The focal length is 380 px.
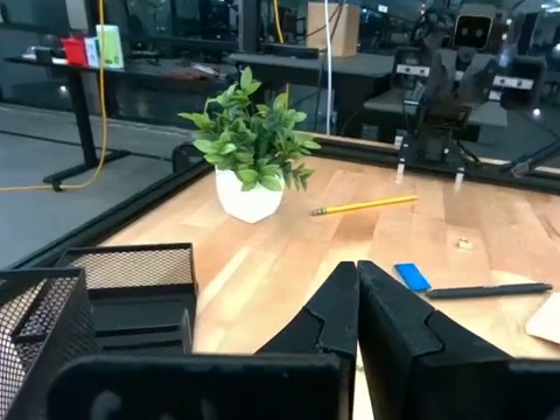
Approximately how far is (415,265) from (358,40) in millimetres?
1134

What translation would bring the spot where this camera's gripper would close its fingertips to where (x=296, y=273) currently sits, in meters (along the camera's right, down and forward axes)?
(-0.001, 0.048, 0.295)

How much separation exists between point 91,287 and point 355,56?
1.211m

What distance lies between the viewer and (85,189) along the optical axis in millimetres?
2720

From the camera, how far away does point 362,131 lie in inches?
41.54

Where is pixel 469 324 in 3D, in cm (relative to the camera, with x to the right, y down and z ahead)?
(17.5, 10.6, 33.3)

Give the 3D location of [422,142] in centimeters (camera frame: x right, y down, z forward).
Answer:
(26.6, -12.5, 68.4)

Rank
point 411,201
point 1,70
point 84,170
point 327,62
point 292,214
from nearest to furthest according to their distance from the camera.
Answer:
point 292,214 < point 411,201 < point 327,62 < point 84,170 < point 1,70

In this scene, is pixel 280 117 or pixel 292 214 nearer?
pixel 280 117

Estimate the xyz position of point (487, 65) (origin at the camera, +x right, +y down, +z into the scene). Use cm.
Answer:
(25.6, -17.8, 44.5)

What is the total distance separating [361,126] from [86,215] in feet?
6.398

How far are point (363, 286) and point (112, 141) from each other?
153.28 inches

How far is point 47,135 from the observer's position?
3745 millimetres

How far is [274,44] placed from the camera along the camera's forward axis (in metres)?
1.184

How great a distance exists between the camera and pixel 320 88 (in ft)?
3.456

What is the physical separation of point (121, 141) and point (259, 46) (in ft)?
9.124

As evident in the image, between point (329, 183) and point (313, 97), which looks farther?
point (313, 97)

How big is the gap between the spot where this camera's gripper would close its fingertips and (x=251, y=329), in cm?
23.6

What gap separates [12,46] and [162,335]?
4964 millimetres

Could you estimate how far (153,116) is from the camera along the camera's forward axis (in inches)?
150.80

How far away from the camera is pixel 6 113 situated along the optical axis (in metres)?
4.328

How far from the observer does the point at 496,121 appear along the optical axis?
88.3 centimetres

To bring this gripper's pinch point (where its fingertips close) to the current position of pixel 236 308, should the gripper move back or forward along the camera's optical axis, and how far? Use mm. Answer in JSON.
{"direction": "forward", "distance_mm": 242}

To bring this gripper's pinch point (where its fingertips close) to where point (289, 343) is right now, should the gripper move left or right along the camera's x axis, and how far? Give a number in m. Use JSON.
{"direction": "left", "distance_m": 0.018}

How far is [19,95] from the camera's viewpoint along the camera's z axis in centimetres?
438.7

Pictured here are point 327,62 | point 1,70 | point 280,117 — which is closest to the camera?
point 280,117

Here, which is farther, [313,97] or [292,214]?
[313,97]
